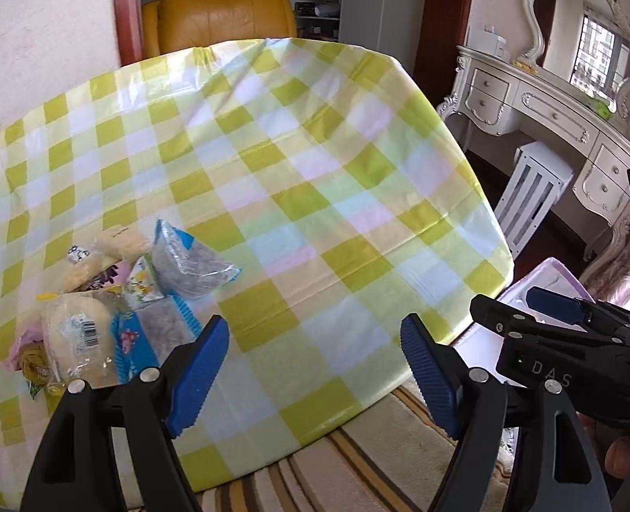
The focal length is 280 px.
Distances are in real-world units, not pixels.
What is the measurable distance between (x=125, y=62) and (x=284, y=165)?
561mm

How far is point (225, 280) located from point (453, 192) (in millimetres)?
288

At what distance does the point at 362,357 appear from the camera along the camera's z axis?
0.217 metres

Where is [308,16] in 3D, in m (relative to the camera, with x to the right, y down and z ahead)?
(-0.069, -2.387, 2.013)

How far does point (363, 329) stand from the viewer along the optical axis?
0.766 ft

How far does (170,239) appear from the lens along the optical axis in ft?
0.654

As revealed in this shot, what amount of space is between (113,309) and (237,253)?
0.455 ft

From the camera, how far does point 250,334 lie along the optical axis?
22.5cm

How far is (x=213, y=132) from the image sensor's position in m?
0.412

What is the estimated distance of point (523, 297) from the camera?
1.329ft

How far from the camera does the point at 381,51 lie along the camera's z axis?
156.0 centimetres

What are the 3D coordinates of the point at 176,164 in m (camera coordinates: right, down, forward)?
(-0.215, -0.141, 0.378)

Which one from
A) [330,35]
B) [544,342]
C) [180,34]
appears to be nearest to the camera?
[544,342]

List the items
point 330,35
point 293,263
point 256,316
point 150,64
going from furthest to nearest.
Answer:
point 330,35, point 150,64, point 293,263, point 256,316

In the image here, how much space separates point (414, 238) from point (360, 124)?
18.7 cm

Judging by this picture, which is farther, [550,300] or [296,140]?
[296,140]

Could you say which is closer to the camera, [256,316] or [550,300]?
[550,300]

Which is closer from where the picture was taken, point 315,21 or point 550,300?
point 550,300

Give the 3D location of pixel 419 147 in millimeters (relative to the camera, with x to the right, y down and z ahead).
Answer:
(139, -144, 331)

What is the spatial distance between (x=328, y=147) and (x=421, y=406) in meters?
0.354

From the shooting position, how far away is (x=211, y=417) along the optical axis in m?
0.176

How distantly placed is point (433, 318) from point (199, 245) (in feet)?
0.731

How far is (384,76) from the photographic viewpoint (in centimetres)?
33.2
